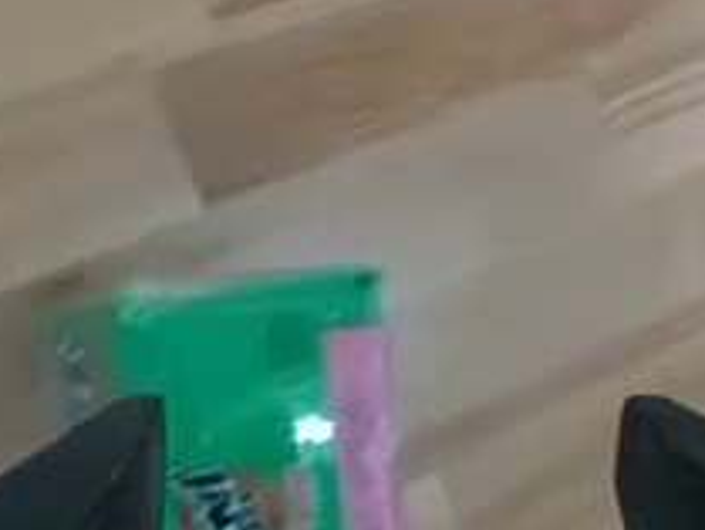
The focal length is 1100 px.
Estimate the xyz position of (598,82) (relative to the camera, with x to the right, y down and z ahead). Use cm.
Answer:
(7.1, -5.3, 32.2)

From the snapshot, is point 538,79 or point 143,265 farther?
point 538,79

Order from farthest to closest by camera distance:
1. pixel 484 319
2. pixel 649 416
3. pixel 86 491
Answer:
pixel 484 319 > pixel 649 416 > pixel 86 491

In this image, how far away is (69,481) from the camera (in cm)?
8.3

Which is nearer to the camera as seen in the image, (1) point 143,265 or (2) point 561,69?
(1) point 143,265

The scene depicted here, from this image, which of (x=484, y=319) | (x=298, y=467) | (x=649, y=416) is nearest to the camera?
(x=649, y=416)

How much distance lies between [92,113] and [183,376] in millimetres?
138

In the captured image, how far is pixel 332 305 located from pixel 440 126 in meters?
0.150

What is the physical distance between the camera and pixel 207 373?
155 millimetres

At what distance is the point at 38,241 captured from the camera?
0.268m

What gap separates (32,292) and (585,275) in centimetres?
15.4

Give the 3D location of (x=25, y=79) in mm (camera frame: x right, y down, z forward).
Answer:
(-82, -46, 269)

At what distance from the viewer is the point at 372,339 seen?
0.165m

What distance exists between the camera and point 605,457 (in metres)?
0.314

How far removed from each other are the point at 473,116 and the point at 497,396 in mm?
78

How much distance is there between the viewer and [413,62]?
0.304 m

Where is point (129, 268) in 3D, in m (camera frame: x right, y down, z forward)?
(-0.057, 0.001, 0.274)

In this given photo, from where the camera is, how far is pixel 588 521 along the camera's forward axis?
0.311 m

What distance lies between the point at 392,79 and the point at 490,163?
37mm

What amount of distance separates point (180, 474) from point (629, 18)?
228 millimetres

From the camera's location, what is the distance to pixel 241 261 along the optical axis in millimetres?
284

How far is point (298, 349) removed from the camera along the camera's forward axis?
0.525ft

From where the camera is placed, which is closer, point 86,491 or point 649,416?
point 86,491
